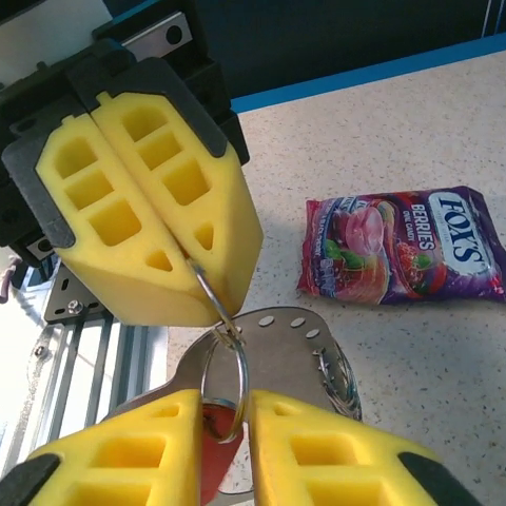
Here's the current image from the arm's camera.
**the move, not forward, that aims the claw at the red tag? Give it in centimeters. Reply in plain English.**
The sideways and vertical offset from the gripper's axis to the red tag is 0.2 cm to the left and 1.9 cm down.

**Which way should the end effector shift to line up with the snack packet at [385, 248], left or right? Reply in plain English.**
To reach the snack packet at [385, 248], the hand has to go right.

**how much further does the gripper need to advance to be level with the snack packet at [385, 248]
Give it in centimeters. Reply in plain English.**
The remaining forward travel before the fingers are even with the snack packet at [385, 248] is 24.0 cm.

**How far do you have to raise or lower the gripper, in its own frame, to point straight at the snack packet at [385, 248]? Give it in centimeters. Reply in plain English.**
The up/down move of the end effector in its own frame that lines it up with the snack packet at [385, 248] is 7.1 cm down.

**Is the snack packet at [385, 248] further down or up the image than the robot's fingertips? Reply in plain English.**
The snack packet at [385, 248] is further up in the image.

